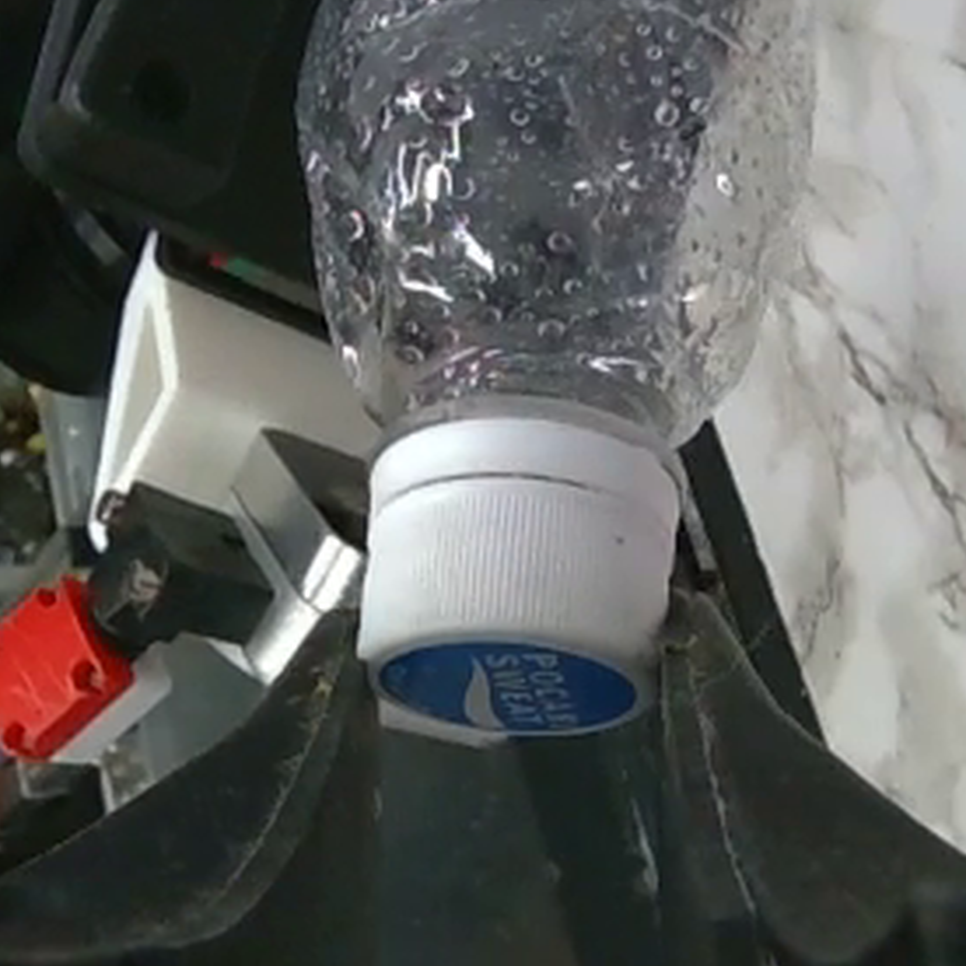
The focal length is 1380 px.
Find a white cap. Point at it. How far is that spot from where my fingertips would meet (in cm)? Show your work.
Where the fingertips would meet: at (530, 623), depth ≈ 14.9 cm
White cap: at (519, 530), depth ≈ 12.8 cm
Ahead = object depth - fingertip depth = 12.8 - 14.9 = -2.1 cm
Right of the fingertips ≈ 0.0 cm
Down from the fingertips ≈ -1.1 cm
Total distance = sqrt(ahead^2 + right^2 + down^2) = sqrt((-2.1)^2 + 0.0^2 + (-1.1)^2) = 2.4 cm
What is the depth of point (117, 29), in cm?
16.8
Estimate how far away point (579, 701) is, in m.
0.13
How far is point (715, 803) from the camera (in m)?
0.09
